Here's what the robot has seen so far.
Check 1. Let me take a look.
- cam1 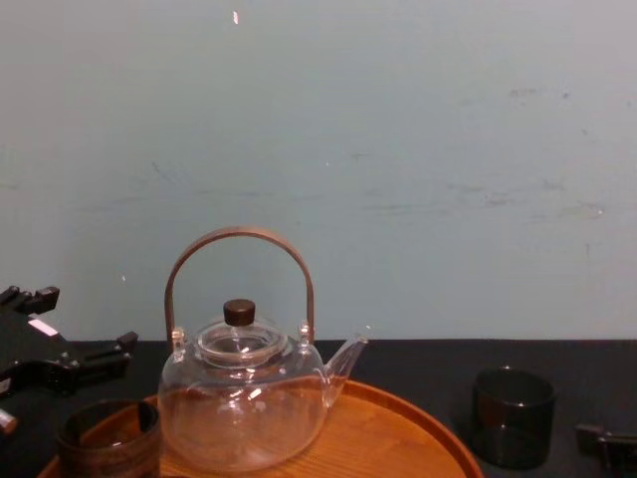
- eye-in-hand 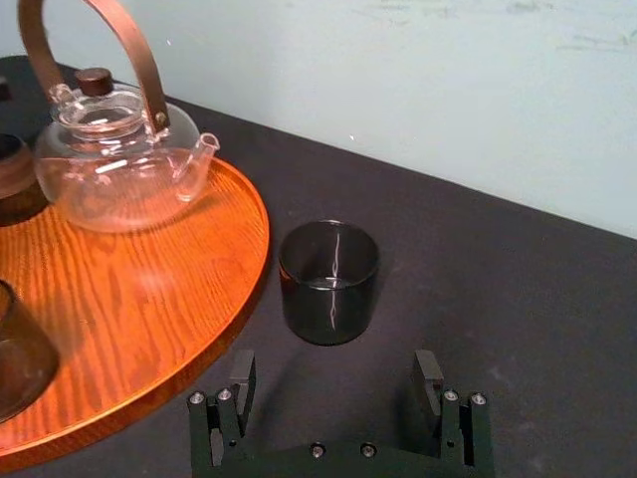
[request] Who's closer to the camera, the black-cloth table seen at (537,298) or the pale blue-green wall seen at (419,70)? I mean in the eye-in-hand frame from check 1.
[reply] the black-cloth table
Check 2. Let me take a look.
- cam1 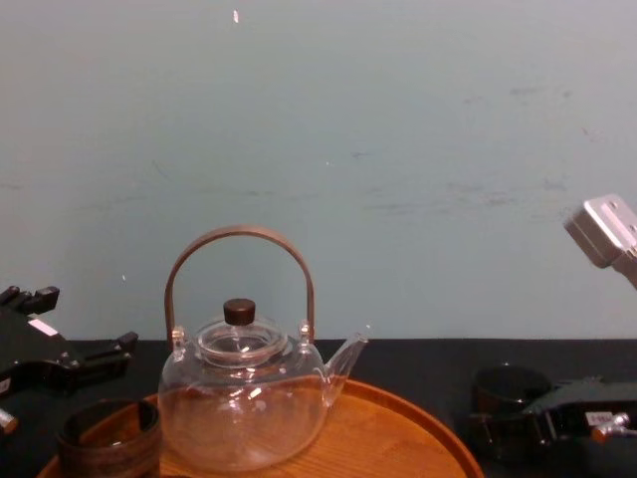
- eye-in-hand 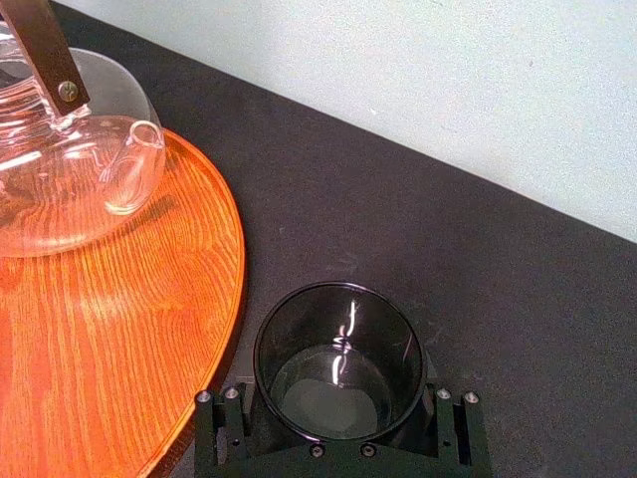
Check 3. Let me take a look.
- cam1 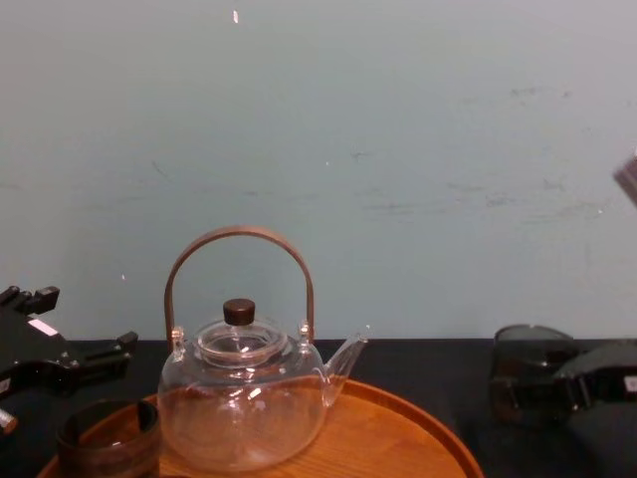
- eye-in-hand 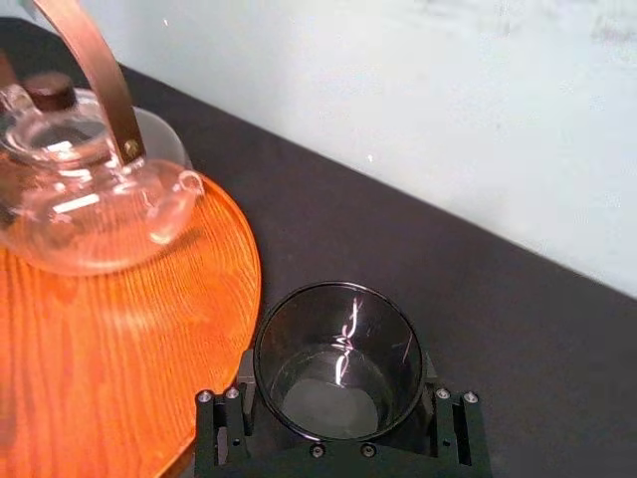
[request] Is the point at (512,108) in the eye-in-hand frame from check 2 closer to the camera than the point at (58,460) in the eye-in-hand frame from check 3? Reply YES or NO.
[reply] NO
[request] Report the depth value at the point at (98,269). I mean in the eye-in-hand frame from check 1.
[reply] 317 mm
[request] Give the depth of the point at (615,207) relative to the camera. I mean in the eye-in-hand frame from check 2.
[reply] 270 mm
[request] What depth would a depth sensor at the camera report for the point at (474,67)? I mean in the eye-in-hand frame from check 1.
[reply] 350 mm
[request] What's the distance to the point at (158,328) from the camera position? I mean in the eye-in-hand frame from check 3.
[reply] 265 mm
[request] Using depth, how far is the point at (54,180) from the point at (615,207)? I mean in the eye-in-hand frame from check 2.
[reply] 352 mm
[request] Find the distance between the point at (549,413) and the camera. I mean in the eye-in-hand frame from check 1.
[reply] 232 mm
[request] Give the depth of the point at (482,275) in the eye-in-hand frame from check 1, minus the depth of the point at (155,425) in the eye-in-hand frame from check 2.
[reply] 134 mm
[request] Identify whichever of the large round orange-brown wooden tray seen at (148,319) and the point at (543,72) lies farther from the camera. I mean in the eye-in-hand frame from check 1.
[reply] the point at (543,72)
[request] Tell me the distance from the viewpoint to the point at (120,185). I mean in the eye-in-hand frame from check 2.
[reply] 216 mm
